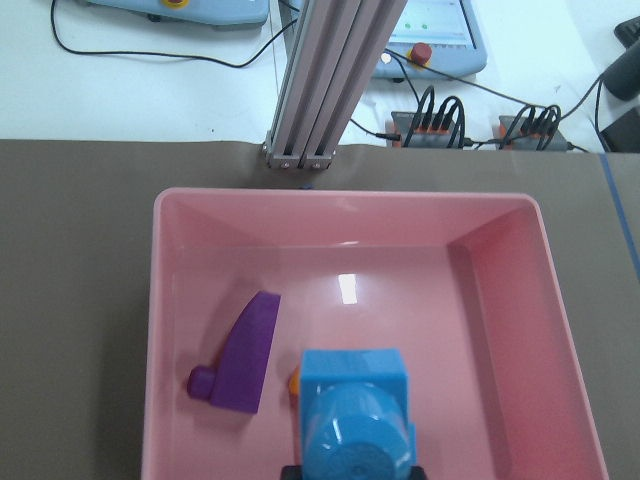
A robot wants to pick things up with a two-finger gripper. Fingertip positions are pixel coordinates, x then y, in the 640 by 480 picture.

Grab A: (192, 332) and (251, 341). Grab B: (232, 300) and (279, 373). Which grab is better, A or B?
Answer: B

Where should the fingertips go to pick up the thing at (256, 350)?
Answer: [[212, 344], [278, 358]]

